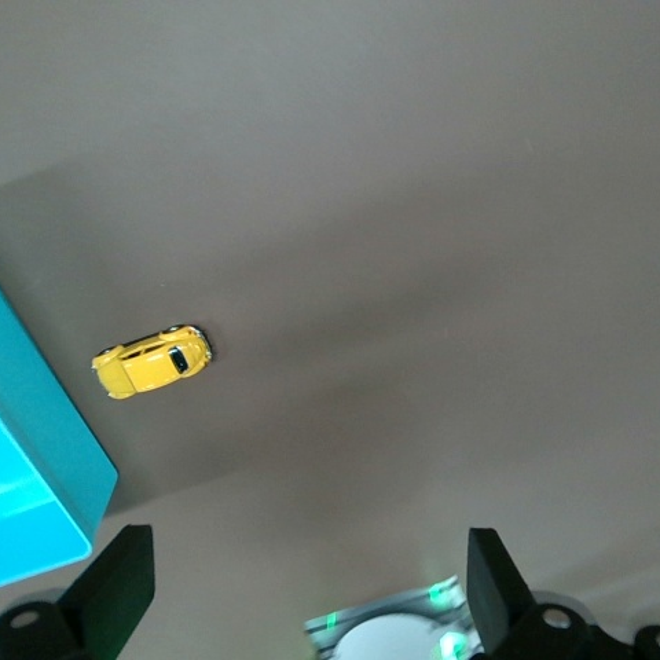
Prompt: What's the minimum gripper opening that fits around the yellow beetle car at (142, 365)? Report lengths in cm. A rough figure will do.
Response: 5

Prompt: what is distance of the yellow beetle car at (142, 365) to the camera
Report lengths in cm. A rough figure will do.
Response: 47

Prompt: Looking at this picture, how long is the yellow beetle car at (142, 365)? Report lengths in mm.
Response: 107

